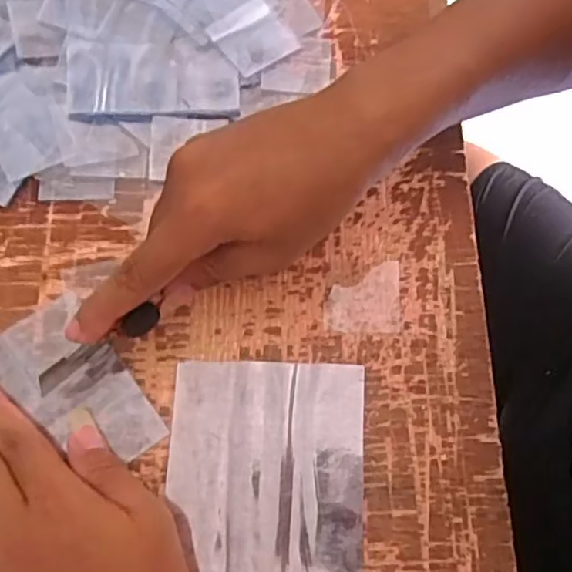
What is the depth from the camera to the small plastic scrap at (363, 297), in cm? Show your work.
Edge pixels: (324, 307), (401, 307)
True span across the view ≈ 4.6 cm
Apparent span = 401 − 324 = 77 px
Focal length ≈ 620 px
Depth = focal length × true span / apparent span = 620 × 4.6 / 77 = 37.0 cm
